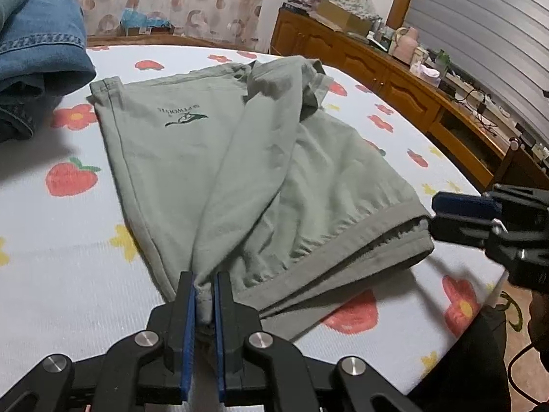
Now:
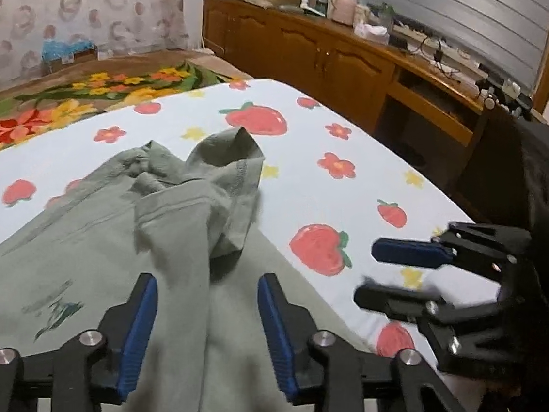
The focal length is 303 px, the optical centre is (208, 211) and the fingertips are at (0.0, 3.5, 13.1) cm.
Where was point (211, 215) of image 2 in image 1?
[305, 70]
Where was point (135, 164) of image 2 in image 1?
[241, 70]
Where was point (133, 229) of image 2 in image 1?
[243, 94]
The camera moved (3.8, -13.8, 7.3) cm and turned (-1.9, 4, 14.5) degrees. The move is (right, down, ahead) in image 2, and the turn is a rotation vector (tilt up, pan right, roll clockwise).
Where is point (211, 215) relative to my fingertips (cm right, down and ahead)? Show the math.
Match in image 1: (305, 70)
Lens distortion: too large to triangulate
Depth by eye ~ 17.2 cm
Right of the camera = (x - centre x) * depth / focal length = (211 - 208) * 17.2 / 303 = 0.2 cm
Down from the camera = (y - centre y) * depth / focal length = (215 - 211) * 17.2 / 303 = 0.2 cm
Offset = (right, down, depth) - fingertips = (0.2, 0.2, 17.2) - (0.0, 3.5, 13.1) = (0.2, -3.3, 4.1) cm
Would the fingertips close on that exact spot? no
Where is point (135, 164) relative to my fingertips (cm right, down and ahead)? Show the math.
Match in image 1: (241, 70)
Lens distortion: too large to triangulate
Depth by eye ~ 24.9 cm
Right of the camera ~ -6.2 cm
Down from the camera ~ -4.0 cm
Offset = (right, down, depth) - fingertips = (-6.2, -4.0, 24.9) - (0.0, 3.5, 13.1) = (-6.2, -7.5, 11.8) cm
Would the fingertips close on that exact spot? no
